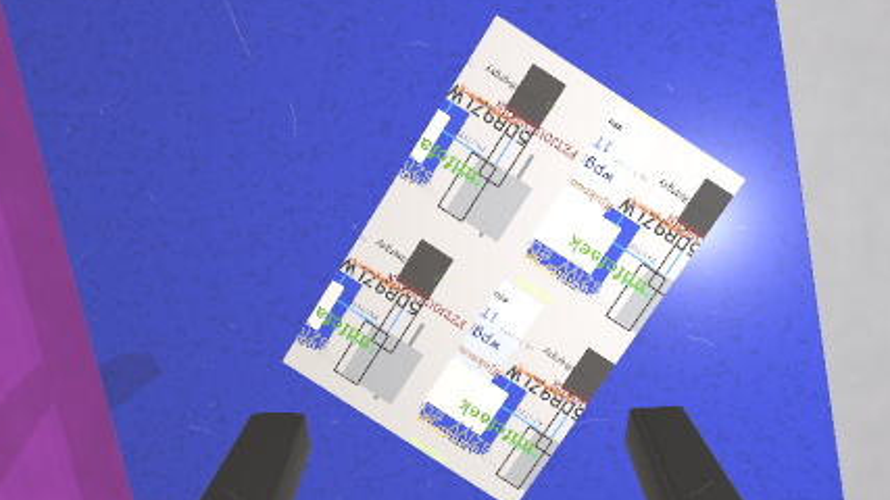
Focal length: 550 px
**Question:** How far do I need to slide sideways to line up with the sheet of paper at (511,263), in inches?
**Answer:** 1.4 in to the right or so.

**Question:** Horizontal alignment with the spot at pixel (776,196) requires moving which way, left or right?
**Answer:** Right for the spot at pixel (776,196).

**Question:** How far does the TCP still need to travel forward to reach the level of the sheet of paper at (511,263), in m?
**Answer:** The sheet of paper at (511,263) is 0.268 m ahead.

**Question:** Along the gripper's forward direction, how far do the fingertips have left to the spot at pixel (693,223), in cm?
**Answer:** 27.3 cm.

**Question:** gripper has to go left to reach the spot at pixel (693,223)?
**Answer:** no

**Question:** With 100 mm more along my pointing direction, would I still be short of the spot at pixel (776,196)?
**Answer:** yes

